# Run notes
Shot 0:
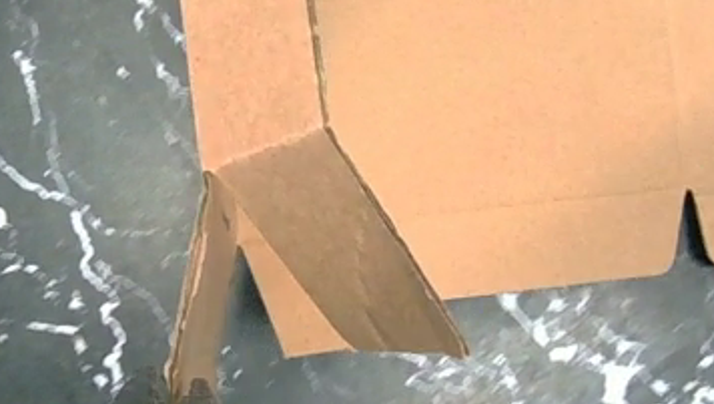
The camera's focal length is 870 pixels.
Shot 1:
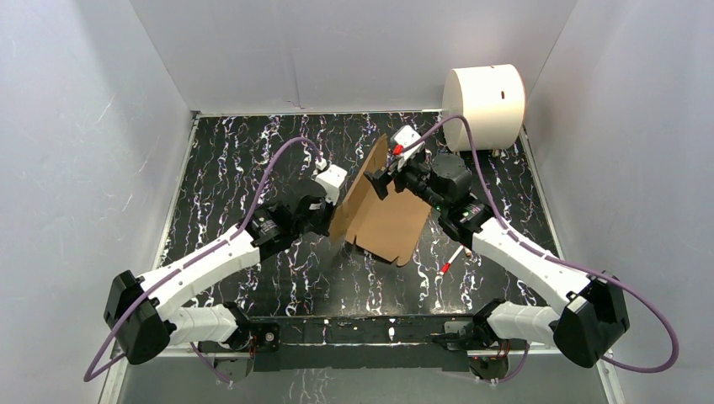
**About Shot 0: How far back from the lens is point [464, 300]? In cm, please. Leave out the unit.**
31.4

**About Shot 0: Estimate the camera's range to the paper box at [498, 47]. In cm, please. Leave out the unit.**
31.4

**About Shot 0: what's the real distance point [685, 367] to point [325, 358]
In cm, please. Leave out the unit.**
12.3

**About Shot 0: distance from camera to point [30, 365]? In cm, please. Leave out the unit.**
29.2

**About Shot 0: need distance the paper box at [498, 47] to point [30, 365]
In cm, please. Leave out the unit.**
19.6

